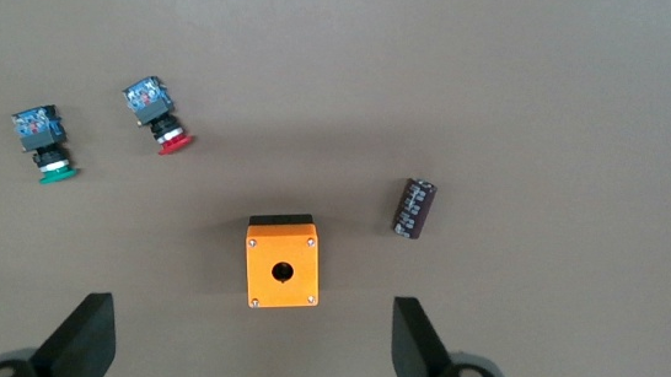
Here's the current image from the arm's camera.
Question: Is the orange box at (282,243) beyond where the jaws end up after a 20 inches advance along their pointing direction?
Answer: nope

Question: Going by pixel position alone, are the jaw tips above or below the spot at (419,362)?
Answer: above

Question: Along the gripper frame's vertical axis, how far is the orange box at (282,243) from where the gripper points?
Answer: down: 3.3 inches

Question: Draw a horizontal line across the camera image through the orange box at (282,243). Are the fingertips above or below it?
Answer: below

